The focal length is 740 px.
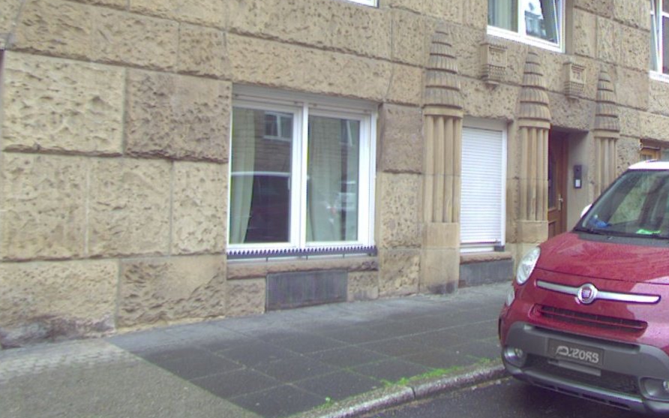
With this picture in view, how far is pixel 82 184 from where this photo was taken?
6285mm

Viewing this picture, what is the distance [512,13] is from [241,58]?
5.23m

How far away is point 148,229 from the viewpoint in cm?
669

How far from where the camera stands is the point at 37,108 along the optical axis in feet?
19.8

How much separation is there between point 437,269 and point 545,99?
10.1 ft

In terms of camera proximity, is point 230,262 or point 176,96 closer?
point 176,96

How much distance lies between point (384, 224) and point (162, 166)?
2.82 m

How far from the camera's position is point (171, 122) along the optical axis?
678 cm

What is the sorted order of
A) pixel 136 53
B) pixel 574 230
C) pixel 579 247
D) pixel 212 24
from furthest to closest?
pixel 212 24 → pixel 136 53 → pixel 574 230 → pixel 579 247

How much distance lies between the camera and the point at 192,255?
7.01m

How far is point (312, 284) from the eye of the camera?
26.7ft

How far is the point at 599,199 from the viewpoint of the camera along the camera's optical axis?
561cm

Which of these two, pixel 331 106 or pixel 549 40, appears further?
pixel 549 40

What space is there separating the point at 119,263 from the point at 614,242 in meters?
4.09

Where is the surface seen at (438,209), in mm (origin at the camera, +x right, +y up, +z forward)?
(1244, 6, 8861)

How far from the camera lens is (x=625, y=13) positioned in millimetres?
11804

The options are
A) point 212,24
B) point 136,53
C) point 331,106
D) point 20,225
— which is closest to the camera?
point 20,225

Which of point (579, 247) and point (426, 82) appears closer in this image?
point (579, 247)

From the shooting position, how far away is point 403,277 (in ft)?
28.6

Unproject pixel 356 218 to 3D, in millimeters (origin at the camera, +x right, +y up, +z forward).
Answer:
(262, -103, 8718)

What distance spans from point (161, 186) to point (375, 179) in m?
2.71

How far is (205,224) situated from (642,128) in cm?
829

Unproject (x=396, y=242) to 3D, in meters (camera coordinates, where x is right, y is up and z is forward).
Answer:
(0.72, -0.37, 8.60)
